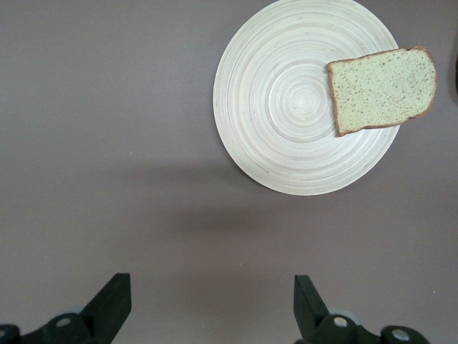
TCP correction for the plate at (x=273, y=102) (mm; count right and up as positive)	[78, 155]
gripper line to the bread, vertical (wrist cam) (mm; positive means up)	167
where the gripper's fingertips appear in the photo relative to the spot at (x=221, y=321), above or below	above
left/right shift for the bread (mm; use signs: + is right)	234
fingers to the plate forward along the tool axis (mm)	303
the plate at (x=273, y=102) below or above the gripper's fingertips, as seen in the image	above
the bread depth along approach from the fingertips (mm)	264
